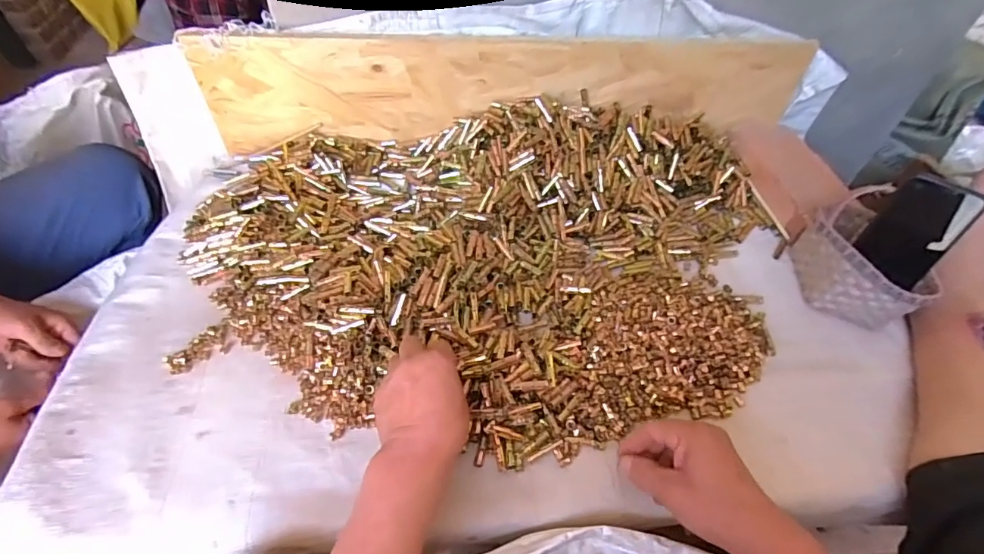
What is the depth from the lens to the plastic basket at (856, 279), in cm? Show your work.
Opposite edges: (831, 206), (885, 325)
True size across the line of sight ≈ 16.1 cm
Apparent size = sqrt((885 - 831)^2 + (325 - 206)^2) = 131 px
Focal length ≈ 480 px
Distance = focal length * true size / apparent size = 480 * 16.1 / 131 = 59.0 cm
